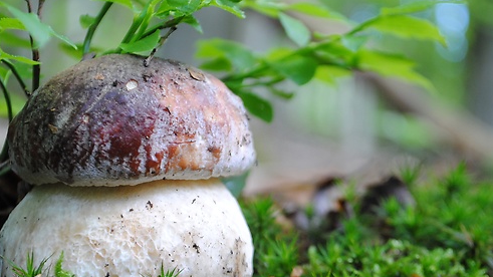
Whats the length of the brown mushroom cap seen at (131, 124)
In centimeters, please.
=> 7.0 cm, roughly.
